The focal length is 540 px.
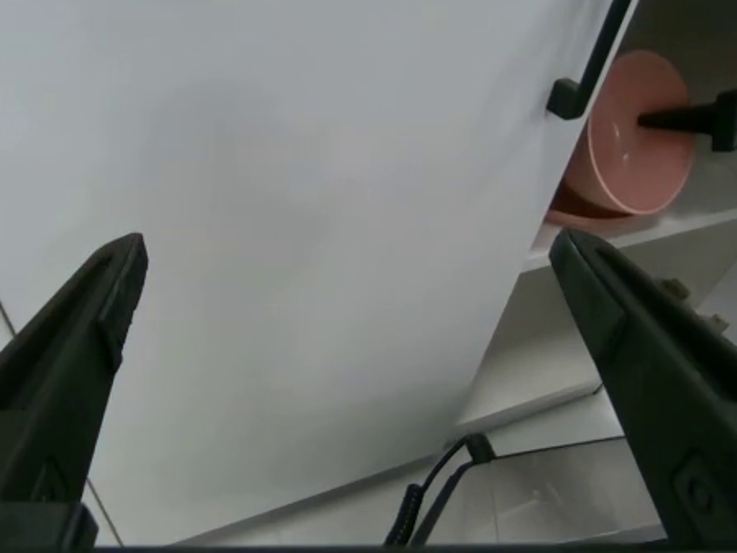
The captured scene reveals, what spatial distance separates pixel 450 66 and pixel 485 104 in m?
0.038

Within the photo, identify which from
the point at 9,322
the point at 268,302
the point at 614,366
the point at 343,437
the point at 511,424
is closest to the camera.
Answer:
the point at 614,366

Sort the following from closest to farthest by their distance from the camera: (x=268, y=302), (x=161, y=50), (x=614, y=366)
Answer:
1. (x=614, y=366)
2. (x=161, y=50)
3. (x=268, y=302)

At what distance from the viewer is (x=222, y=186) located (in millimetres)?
263

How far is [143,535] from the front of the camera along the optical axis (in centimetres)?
48.2

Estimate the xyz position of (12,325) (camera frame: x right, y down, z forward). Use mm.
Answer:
(-191, 26, 265)

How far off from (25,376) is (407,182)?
0.858 ft

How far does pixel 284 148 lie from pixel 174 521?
0.399 m

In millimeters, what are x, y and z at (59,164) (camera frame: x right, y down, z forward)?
(-135, -49, 221)

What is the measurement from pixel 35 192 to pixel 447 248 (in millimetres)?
261

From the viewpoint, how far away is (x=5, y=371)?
0.258ft

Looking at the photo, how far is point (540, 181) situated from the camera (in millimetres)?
378

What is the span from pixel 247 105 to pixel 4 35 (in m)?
0.098

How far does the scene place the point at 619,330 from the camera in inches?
4.27

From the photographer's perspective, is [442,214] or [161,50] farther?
[442,214]

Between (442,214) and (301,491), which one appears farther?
(301,491)

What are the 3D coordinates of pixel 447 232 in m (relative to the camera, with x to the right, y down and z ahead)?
(0.053, -0.030, 0.371)

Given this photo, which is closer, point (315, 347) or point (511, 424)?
point (315, 347)

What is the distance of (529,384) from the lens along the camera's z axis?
742 millimetres

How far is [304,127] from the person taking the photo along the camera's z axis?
261mm

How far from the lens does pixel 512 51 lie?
11.28 inches

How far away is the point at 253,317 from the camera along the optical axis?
0.339 meters
